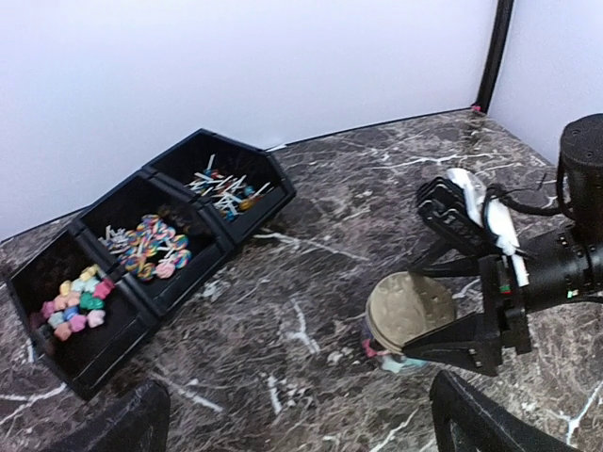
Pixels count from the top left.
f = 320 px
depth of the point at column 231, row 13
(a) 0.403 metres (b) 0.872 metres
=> a
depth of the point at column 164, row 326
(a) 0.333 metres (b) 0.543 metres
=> a
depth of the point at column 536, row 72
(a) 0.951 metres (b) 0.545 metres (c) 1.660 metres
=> b
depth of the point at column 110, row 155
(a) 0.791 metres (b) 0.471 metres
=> b
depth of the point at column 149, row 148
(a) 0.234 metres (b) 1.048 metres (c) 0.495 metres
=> c
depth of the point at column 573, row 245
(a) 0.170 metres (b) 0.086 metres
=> a
